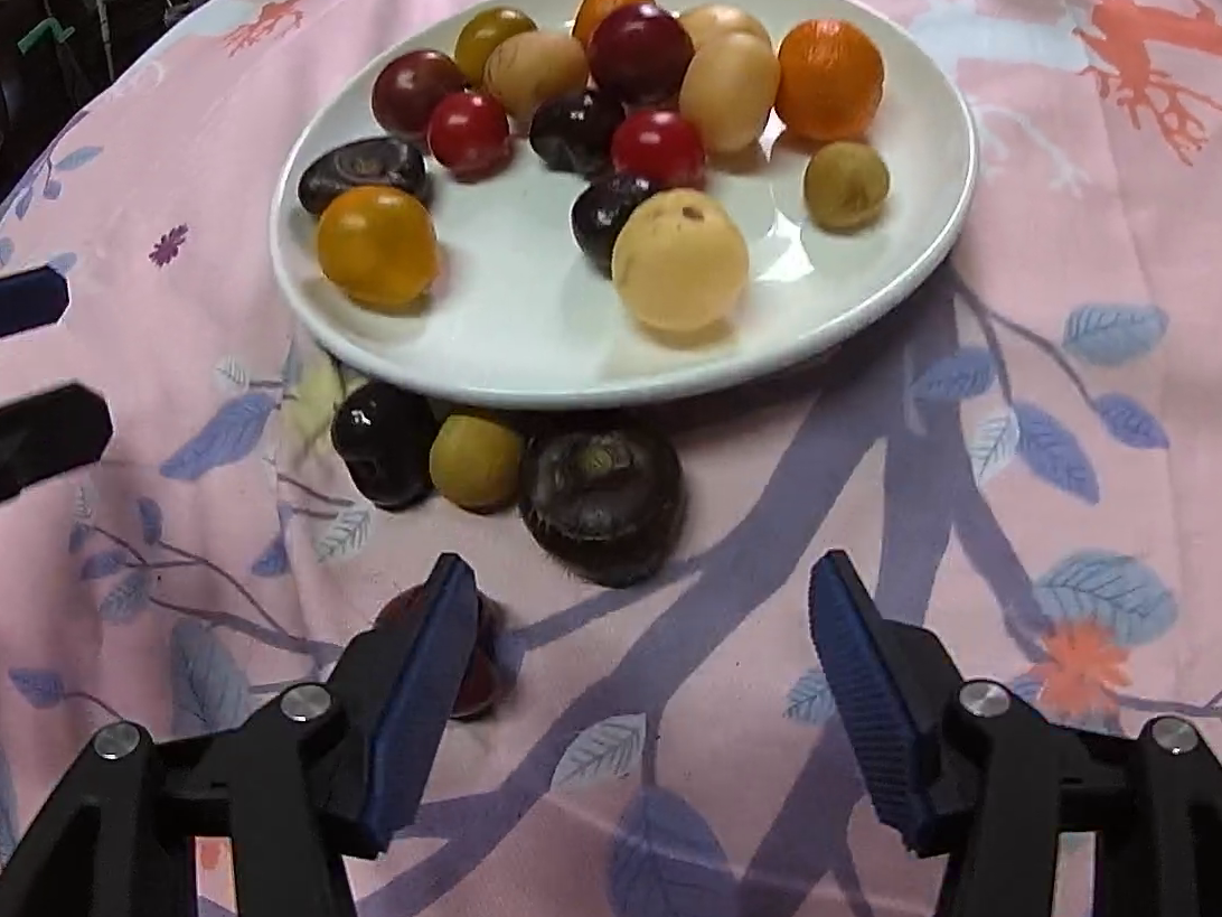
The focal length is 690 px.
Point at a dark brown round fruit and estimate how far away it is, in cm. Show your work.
Location: (602, 492)
Opposite edges: (522, 509), (684, 502)
Size in the image = sqrt((684 - 522)**2 + (509 - 502)**2) = 162 px
Physical size ~ 3.9 cm
Depth = focal length * physical size / size in the image = 690 * 3.9 / 162 = 16.6 cm
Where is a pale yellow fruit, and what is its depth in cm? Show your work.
Location: (684, 254)
Opposite edges: (638, 207), (719, 320)
Size in the image = sqrt((719 - 638)**2 + (320 - 207)**2) = 139 px
Physical size ~ 3.8 cm
Depth = focal length * physical size / size in the image = 690 * 3.8 / 139 = 18.9 cm
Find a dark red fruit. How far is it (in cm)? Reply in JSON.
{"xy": [640, 52], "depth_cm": 22.3}
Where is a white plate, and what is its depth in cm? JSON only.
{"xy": [522, 325], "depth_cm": 20.7}
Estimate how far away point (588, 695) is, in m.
0.150
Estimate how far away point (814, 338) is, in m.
0.157
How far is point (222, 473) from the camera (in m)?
0.195
